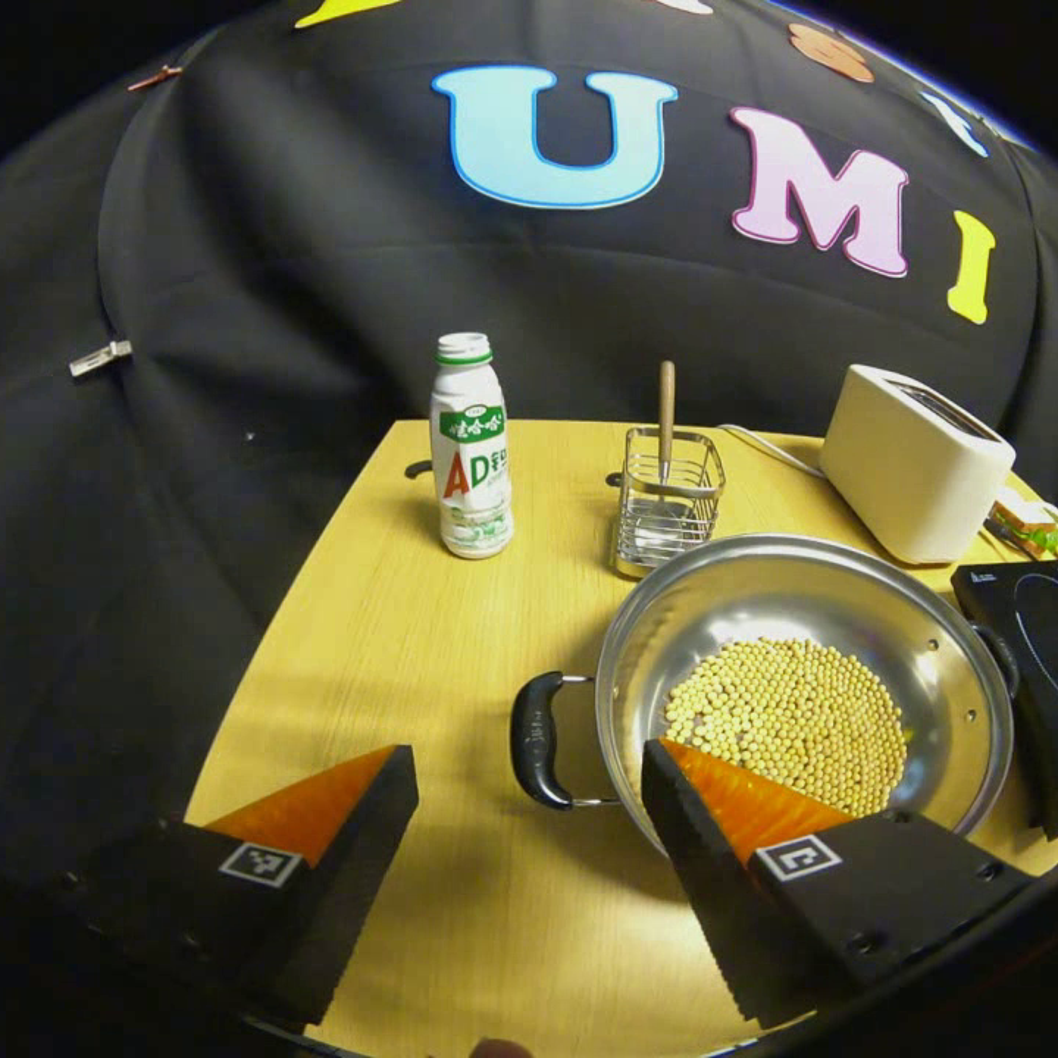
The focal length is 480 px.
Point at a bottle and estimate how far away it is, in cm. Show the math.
Pixel: (472, 445)
Edges: (431, 449), (508, 443)
Span in the image = √((508 - 431)² + (449 - 443)²) = 77 px
Physical span ≈ 5.5 cm
Depth = focal length · physical span / span in the image = 480 · 5.5 / 77 = 34.3 cm
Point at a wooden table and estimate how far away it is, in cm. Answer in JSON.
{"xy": [406, 617], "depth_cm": 34.0}
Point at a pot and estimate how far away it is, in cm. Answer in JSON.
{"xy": [805, 688], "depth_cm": 26.7}
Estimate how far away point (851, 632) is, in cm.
29.2
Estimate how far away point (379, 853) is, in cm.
9.1
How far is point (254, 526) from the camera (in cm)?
66.1
